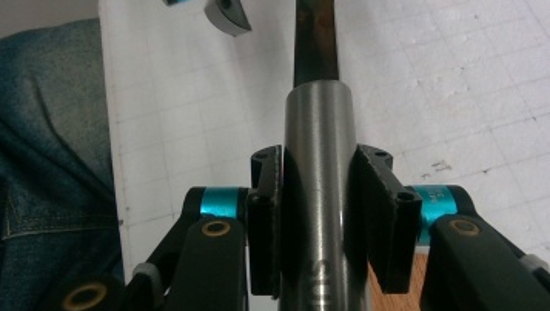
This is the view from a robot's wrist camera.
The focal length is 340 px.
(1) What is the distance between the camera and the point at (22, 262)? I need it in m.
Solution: 0.221 m
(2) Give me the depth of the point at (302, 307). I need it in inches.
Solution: 2.8 in
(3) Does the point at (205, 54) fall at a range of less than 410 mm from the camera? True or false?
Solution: True
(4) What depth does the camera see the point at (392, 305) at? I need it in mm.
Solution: 137 mm
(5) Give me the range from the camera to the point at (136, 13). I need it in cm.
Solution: 21.3 cm
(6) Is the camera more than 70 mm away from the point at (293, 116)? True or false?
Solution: True
